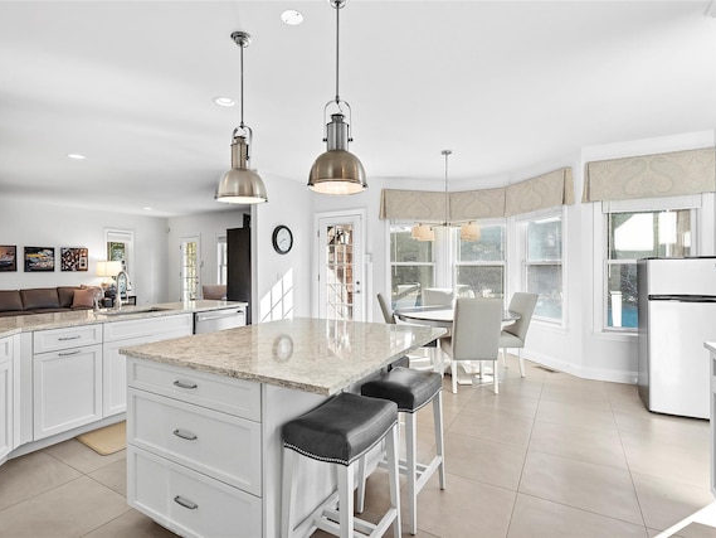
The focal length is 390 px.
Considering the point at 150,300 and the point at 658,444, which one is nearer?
the point at 658,444

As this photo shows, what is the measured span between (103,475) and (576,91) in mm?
4095

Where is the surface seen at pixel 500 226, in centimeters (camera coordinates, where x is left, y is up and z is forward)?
(-201, 61, 563)

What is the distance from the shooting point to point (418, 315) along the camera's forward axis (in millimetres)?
4171

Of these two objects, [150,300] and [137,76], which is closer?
[137,76]

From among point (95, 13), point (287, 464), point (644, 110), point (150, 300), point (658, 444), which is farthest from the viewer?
point (150, 300)

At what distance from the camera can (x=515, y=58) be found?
248 centimetres

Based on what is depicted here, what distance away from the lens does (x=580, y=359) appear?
174 inches

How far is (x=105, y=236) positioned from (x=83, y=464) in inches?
276

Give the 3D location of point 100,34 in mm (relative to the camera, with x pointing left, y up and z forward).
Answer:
(1428, 1295, 2151)

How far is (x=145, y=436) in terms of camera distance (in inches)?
69.9

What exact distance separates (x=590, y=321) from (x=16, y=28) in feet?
17.3

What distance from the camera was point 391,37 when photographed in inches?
87.8

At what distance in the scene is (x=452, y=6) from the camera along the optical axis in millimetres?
1983

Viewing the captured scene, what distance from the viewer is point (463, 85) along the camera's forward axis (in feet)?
9.31

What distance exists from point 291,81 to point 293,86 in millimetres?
76

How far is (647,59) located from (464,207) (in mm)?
3230

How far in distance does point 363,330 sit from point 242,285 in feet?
12.4

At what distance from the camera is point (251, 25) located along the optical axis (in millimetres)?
2107

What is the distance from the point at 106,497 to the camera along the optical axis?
2.10 metres

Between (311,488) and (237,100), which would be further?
(237,100)

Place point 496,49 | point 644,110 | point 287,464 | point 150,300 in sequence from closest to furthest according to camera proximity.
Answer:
1. point 287,464
2. point 496,49
3. point 644,110
4. point 150,300

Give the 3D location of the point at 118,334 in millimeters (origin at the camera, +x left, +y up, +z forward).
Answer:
(1838, -502, 2990)
